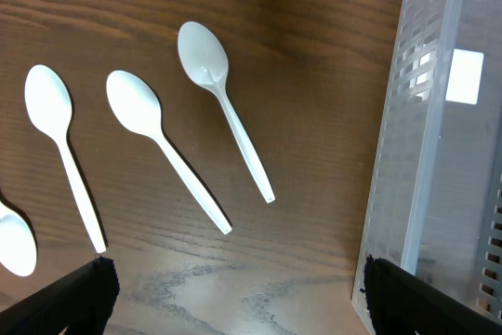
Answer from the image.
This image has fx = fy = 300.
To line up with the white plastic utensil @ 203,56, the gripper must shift left.
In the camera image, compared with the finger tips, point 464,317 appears lower.
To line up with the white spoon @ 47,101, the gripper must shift left.
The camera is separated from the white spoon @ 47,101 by 25cm.
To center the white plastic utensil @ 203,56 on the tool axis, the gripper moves 3cm to the left and 4cm up.
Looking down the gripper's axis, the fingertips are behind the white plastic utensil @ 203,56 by 20cm.
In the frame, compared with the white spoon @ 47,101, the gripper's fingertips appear lower.
